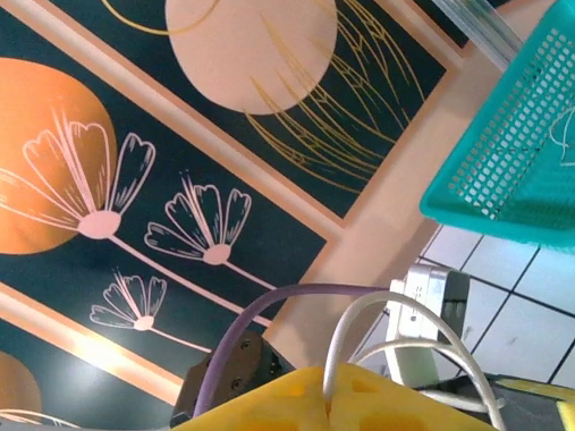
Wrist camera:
The estimated depth of pixel 434,411 from the camera is 6.8cm.
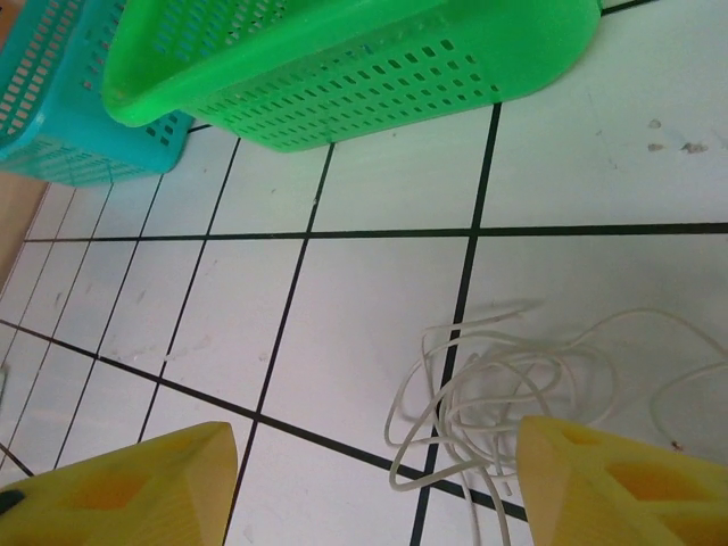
The estimated depth of pixel 100,367 from the camera is 34.1cm.
